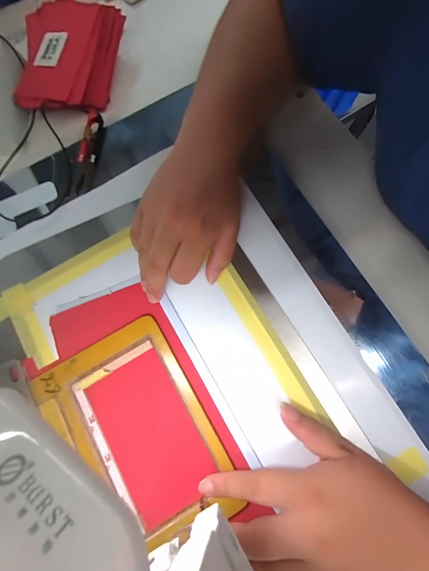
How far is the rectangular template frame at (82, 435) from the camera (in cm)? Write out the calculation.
Opposite edges: (125, 325), (231, 518)
Real span parallel to the image plane ≈ 20.8 cm
Span in the image = √((231 - 125)² + (518 - 325)²) = 220 px
Focal length ≈ 260 px
Distance = focal length × real span / span in the image = 260 × 20.8 / 220 = 24.6 cm
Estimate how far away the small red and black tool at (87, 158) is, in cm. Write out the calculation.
Opposite edges: (97, 111), (79, 195)
Real span parallel to the image plane ≈ 10.4 cm
Span in the image = √((97 - 79)² + (195 - 111)²) = 86 px
Distance = focal length × real span / span in the image = 260 × 10.4 / 86 = 31.4 cm
